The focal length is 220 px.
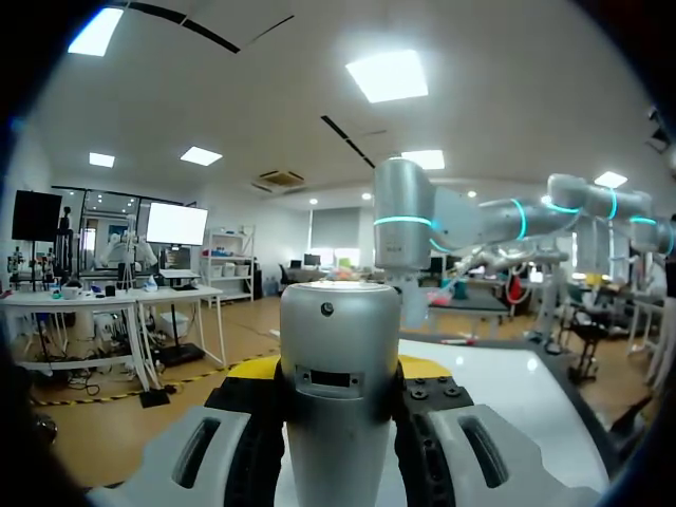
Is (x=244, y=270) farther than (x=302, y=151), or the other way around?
(x=244, y=270)

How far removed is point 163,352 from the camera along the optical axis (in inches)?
60.78

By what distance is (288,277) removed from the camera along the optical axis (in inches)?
227.70

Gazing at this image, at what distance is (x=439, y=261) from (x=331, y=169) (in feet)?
9.63

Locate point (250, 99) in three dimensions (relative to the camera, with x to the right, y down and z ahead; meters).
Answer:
(-0.948, -1.658, 1.706)

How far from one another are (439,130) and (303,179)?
9.161 feet

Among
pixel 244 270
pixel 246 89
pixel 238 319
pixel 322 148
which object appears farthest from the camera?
pixel 244 270

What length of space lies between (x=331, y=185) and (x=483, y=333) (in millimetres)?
3894

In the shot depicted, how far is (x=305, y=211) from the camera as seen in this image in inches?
247.69

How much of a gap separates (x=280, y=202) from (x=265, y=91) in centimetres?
389.3

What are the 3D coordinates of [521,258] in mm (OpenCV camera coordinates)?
(1305, -24, 1264)

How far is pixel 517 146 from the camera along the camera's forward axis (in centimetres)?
201.5

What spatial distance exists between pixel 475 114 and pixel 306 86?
69.82 inches

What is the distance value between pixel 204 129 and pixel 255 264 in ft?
11.34

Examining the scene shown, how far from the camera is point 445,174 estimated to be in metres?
3.46

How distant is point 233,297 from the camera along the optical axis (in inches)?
167.97

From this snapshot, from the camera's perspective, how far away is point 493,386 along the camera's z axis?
0.40 meters

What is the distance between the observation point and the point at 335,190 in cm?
462.9

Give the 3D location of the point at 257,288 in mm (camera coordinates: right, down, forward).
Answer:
(-2031, 647, 4987)

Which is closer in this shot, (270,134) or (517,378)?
(517,378)

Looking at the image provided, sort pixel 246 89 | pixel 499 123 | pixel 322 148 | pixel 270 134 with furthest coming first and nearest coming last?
pixel 322 148 → pixel 270 134 → pixel 499 123 → pixel 246 89

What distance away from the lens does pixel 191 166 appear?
306.8 cm

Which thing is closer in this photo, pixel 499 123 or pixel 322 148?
pixel 499 123
